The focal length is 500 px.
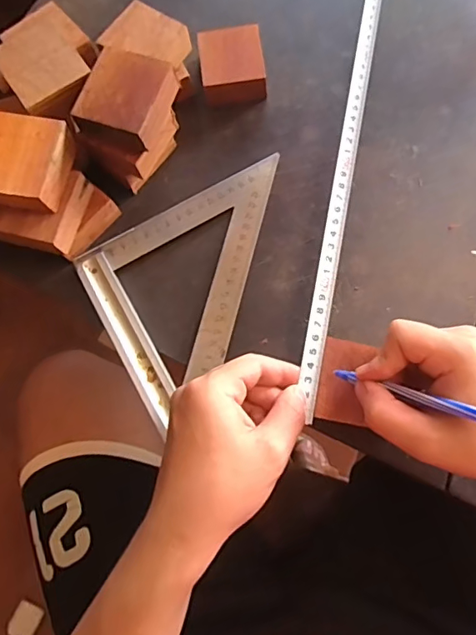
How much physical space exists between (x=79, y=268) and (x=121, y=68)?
0.511 ft

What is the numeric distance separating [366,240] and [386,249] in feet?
0.059

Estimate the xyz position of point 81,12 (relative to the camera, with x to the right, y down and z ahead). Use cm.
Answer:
(-15.5, -30.5, 47.3)

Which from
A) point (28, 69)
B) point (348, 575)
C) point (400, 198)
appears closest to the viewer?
point (28, 69)

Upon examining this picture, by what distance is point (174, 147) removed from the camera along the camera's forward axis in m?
0.424

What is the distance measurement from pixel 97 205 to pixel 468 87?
1.121ft

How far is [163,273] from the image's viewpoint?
409 mm

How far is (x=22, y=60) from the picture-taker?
362mm

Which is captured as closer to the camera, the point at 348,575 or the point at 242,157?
the point at 242,157

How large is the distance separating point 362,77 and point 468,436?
0.939 ft

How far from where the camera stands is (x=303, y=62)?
0.440m

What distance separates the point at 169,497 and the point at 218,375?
7.3 cm

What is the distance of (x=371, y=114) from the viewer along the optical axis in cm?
42.7

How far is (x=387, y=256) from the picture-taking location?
0.396 metres

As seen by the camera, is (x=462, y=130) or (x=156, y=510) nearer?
(x=156, y=510)

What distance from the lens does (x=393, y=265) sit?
15.49 inches

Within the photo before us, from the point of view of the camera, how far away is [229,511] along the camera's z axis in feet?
0.951

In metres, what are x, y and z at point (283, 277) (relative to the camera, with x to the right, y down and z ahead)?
(0.037, -0.034, 0.397)

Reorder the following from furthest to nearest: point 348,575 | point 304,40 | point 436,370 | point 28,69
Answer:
point 348,575 → point 304,40 → point 28,69 → point 436,370

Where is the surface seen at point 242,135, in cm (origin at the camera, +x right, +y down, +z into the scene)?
(0.4, -16.3, 42.7)

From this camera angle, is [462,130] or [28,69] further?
[462,130]

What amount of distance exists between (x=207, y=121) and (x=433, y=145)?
0.661 ft

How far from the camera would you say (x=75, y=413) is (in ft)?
2.073
